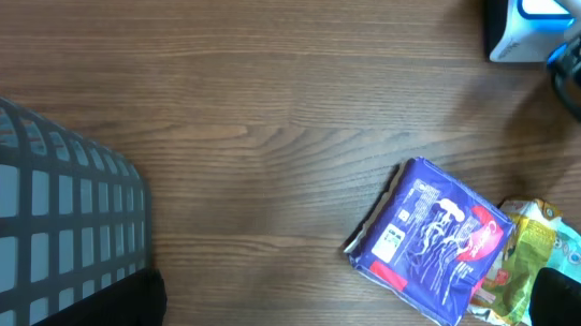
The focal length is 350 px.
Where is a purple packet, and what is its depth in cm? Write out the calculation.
Position in the image: (424, 247)
Edges: (396, 294), (467, 187)
Apparent span = sqrt((467 - 396)^2 + (294 - 187)^2) = 128 px
Real span ≈ 12.7 cm
Depth = focal length * real span / apparent span = 350 * 12.7 / 128 = 34.7 cm
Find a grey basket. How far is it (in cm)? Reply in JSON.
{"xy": [74, 239], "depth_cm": 22.7}
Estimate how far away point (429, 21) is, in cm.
43.1
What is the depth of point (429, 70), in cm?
42.4
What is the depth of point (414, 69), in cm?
42.3
